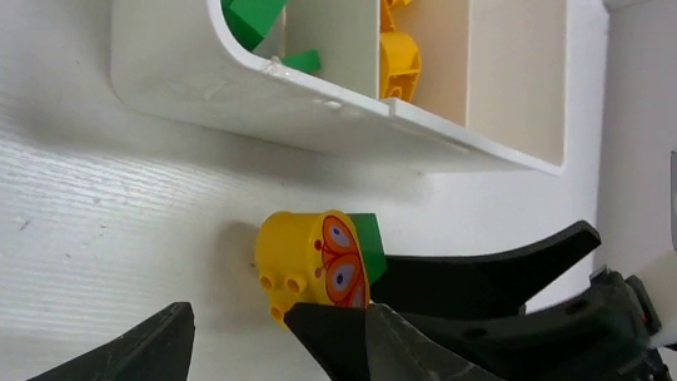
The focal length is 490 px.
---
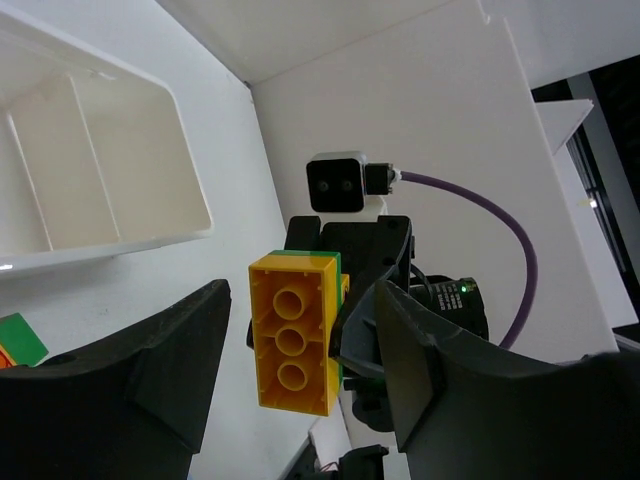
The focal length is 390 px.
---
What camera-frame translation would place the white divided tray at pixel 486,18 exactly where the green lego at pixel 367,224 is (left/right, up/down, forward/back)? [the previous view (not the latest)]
Left by 3.9 inches, down by 6.1 inches, back by 4.2 inches
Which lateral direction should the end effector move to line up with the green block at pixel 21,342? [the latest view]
Left
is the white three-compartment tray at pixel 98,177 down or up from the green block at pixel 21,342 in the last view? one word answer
Up
